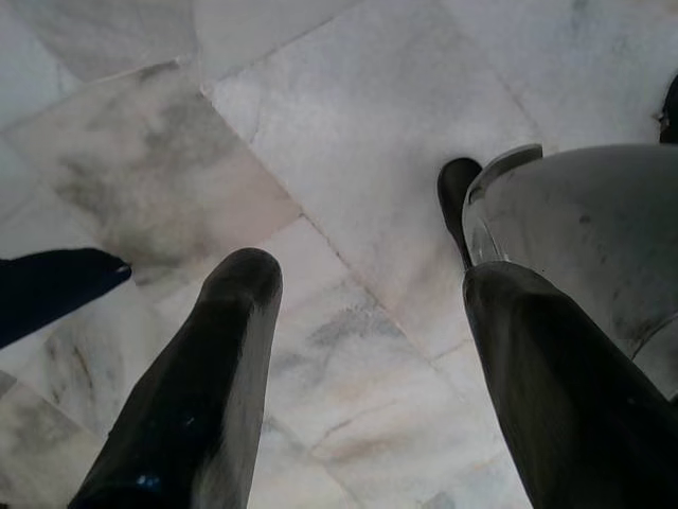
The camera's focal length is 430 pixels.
Of the spot at pixel <263, 216> and the spot at pixel <498, 298>, the more distant from the viewpoint is the spot at pixel <263, 216>.
Of the spot at pixel <578, 327> and the spot at pixel <189, 50>, the more distant from the viewpoint is the spot at pixel <189, 50>.
The camera sees the spot at pixel <307, 84> at a depth of 23 inches.
In this image, the depth of the spot at pixel <464, 16> is roughly 21 inches.
From the lens, the spot at pixel <648, 101> is about 21 inches away.
